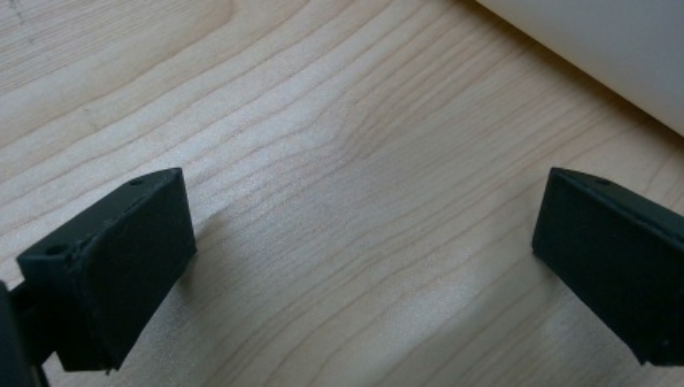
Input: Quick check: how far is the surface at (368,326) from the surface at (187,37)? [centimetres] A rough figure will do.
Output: 12 cm
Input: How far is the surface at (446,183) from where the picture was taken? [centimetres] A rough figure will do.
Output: 11 cm
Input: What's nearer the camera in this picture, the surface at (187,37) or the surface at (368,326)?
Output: the surface at (368,326)
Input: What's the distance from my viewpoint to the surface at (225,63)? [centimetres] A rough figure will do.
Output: 13 cm
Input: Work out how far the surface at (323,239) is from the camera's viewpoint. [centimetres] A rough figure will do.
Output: 11 cm
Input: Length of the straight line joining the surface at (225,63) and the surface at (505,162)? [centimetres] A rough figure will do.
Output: 11 cm
